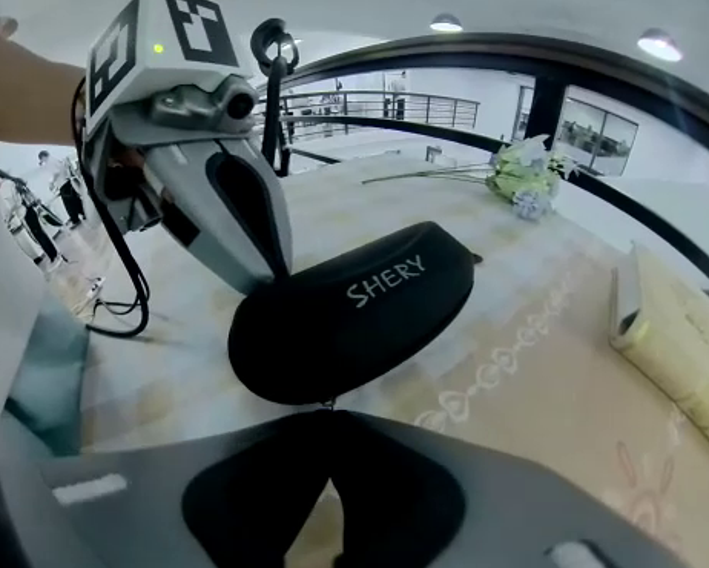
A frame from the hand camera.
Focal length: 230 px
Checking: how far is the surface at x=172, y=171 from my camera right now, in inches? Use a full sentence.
The distance between the lens and the surface at x=172, y=171 is 3.5 inches.
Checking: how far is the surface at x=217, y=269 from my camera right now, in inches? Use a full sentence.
The distance between the lens and the surface at x=217, y=269 is 4.6 inches.
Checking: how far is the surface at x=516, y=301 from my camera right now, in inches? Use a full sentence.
The distance between the lens and the surface at x=516, y=301 is 6.7 inches.
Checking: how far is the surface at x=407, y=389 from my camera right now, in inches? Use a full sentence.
The distance between the lens and the surface at x=407, y=389 is 4.8 inches.
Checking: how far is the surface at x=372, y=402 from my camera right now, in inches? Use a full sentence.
The distance between the lens and the surface at x=372, y=402 is 4.6 inches.
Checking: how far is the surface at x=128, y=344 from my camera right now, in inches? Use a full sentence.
The distance between the lens and the surface at x=128, y=344 is 5.5 inches.
